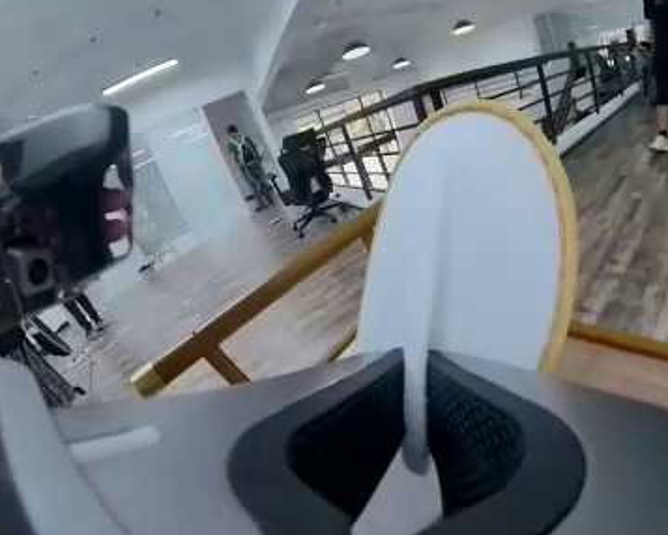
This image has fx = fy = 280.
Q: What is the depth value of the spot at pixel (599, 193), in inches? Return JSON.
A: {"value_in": 49.5}
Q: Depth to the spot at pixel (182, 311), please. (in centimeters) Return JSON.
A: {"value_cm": 304.5}
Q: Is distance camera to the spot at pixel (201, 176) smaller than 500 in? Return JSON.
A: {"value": true}
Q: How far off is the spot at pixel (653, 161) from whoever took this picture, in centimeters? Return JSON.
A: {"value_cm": 112.5}
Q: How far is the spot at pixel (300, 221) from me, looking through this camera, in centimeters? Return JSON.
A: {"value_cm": 332.1}
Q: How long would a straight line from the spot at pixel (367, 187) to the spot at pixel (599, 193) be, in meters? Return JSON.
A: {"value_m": 2.148}
